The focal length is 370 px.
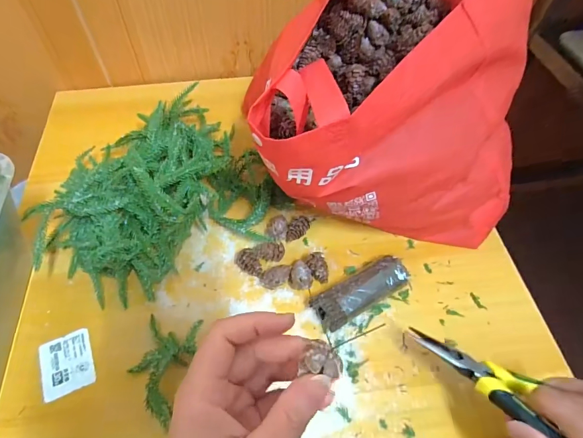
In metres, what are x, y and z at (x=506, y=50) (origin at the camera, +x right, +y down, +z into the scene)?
(0.205, -0.161, 0.370)

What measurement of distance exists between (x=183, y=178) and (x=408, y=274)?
0.898 ft

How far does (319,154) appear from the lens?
29.3 cm

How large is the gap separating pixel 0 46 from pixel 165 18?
25.8 centimetres

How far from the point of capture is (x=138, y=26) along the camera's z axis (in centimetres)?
54.6

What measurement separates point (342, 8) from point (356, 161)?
225 millimetres

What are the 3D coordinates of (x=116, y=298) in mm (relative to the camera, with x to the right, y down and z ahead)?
(-192, 87, 392)

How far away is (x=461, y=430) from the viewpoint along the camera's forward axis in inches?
13.74

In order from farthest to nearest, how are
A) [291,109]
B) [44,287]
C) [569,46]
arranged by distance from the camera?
[569,46] > [44,287] > [291,109]

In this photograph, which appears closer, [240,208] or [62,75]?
[240,208]

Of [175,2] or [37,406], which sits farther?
[175,2]

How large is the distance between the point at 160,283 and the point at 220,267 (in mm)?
68

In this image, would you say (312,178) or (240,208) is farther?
(240,208)

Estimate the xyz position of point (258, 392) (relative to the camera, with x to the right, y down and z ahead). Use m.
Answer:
(-0.020, 0.103, 0.218)

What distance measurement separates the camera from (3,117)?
2.066 ft

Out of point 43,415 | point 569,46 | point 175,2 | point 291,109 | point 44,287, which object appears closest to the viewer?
point 291,109

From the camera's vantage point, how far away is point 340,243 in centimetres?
45.5

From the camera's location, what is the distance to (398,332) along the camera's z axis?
39.1 cm

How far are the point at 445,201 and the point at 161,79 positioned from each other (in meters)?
0.490

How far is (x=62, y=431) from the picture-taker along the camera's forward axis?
0.331 meters

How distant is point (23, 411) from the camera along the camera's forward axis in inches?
13.14

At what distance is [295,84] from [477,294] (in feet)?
1.011

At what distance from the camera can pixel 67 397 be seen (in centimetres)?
34.4
